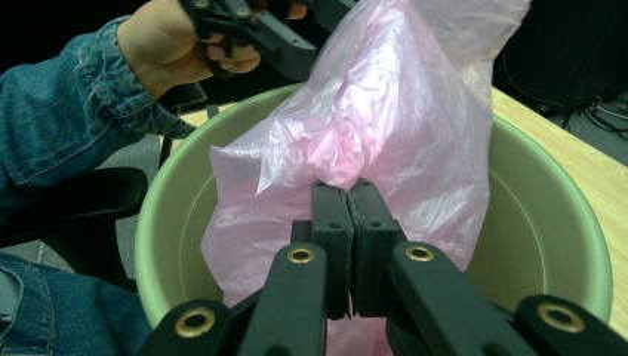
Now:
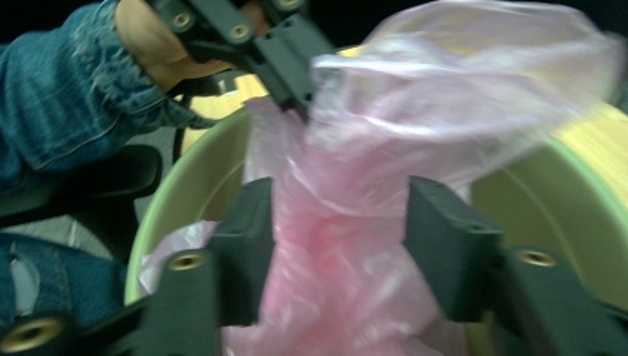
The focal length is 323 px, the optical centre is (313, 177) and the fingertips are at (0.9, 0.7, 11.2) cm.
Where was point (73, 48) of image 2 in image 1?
[75, 63]
